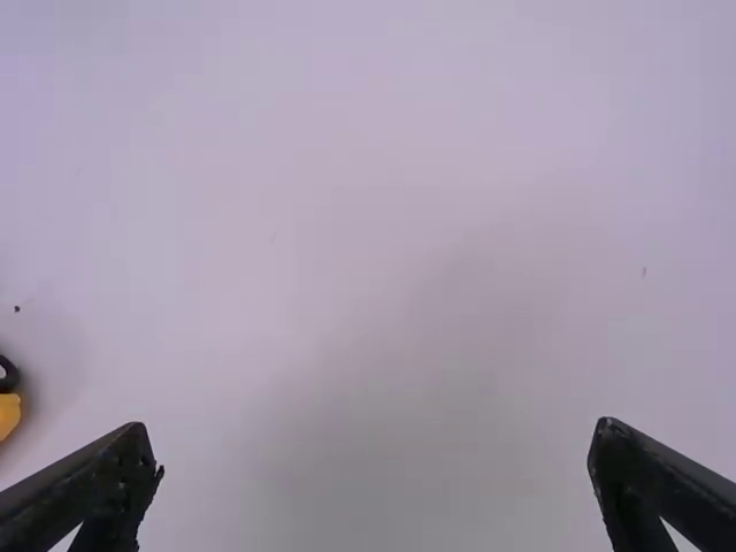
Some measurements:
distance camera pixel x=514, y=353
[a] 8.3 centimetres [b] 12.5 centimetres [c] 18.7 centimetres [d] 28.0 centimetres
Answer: c
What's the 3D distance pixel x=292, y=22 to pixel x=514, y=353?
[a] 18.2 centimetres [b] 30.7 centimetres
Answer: a
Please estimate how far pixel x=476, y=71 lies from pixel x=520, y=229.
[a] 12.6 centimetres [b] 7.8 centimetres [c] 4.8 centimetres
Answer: b
